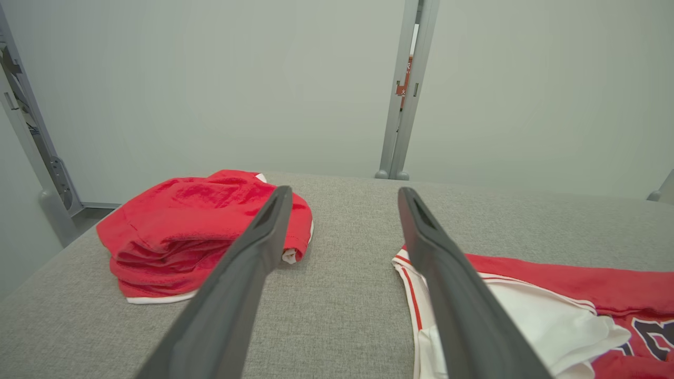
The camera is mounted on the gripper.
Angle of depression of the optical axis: 32°
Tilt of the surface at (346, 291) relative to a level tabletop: 0°
